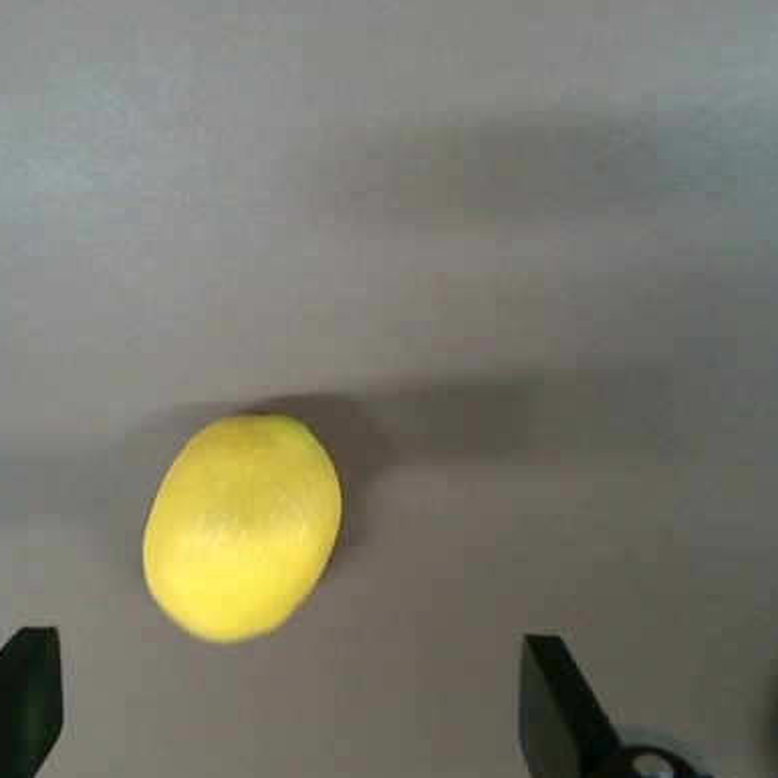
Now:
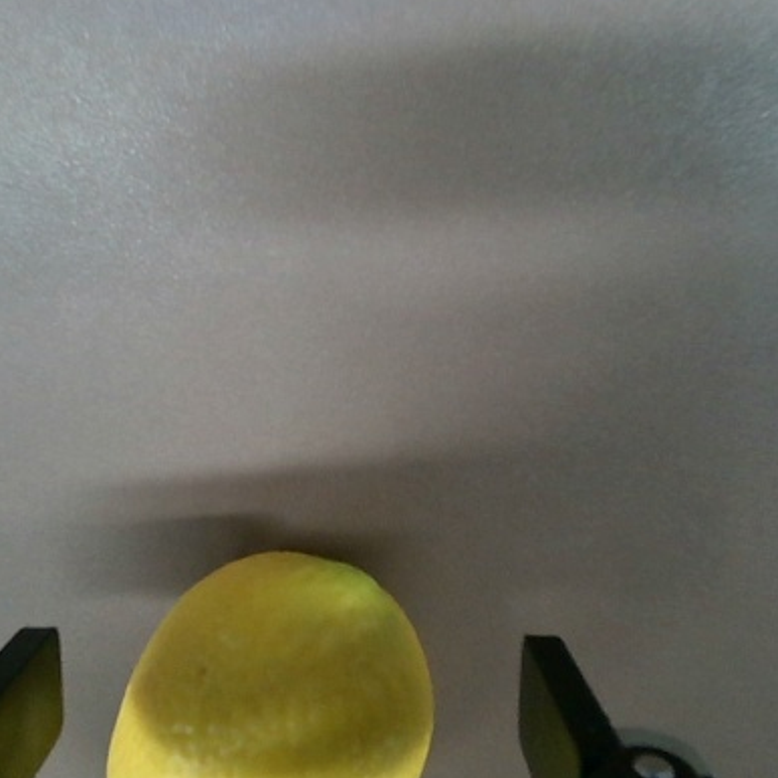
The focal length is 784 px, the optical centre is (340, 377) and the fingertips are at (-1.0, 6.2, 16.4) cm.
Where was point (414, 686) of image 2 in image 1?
[326, 481]
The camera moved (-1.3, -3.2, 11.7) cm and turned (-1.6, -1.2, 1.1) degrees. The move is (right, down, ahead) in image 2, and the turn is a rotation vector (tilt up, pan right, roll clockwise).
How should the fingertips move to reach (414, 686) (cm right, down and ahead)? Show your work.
Match in image 1: (326, 481)
Lens distortion: small
Corrected for the turn = (326, 481) rotated by (1.6, 1.2, -1.1) degrees = (344, 459)
Shift in y = 459 - 686 = -227 px
Pixels from centre = 459 - 377 = 82 px
Depth = (focal length × move down - pixels from centre × move ahead) / shift = (784 × (-3.2) - 82 × 11.7) / (-227) = (-2508.8 - 959.4) / (-227) = -3468.2 / (-227) = 15.3 cm
Right of the camera = (x - centre x) × depth / focal length = (414 - 340) × 15.3 / 784 = 1.4 cm
Down from the camera = (y - centre y) × depth / focal length = (686 - 377) × 15.3 / 784 = 6.0 cm
Offset = (right, down, depth) - fingertips = (1.4, 6.0, 15.3) - (-1.0, 6.2, 16.4) = (2.4, -0.2, -1.1) cm
Is that point where the fingertips would close? maybe
